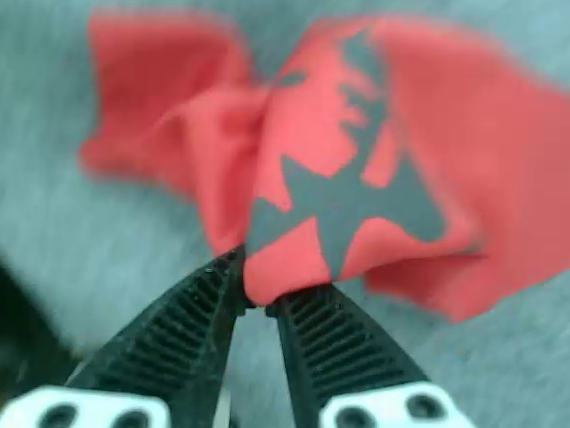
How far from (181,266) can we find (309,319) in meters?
0.146

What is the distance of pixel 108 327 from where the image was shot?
0.789ft

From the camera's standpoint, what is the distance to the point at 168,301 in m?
0.105

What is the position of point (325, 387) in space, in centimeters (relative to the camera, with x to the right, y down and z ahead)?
(0.7, 3.2, 8.5)

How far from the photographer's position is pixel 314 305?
4.32 inches

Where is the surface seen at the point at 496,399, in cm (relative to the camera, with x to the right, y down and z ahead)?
(12.5, 11.0, 27.1)

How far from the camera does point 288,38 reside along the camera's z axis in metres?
0.215

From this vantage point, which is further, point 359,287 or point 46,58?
point 359,287

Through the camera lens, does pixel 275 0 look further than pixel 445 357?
No

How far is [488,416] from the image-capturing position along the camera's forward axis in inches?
10.75

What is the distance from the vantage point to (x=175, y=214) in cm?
23.0

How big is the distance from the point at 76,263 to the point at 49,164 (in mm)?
51

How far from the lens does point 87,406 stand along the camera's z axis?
0.074m

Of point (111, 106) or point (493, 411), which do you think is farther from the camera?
point (493, 411)

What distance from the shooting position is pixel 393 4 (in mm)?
216

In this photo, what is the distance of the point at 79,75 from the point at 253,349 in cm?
16.5

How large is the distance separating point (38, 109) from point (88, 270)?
8.2 centimetres

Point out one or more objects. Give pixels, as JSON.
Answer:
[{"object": "red shirt", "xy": [370, 165]}]
